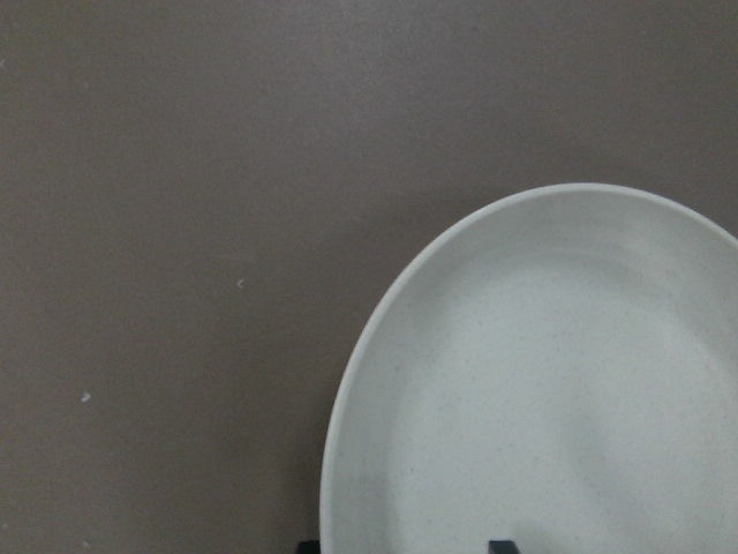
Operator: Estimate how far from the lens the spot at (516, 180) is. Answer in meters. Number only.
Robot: 0.204
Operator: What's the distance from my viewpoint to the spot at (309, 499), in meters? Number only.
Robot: 0.164
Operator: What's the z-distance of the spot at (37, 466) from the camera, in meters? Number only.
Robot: 0.147
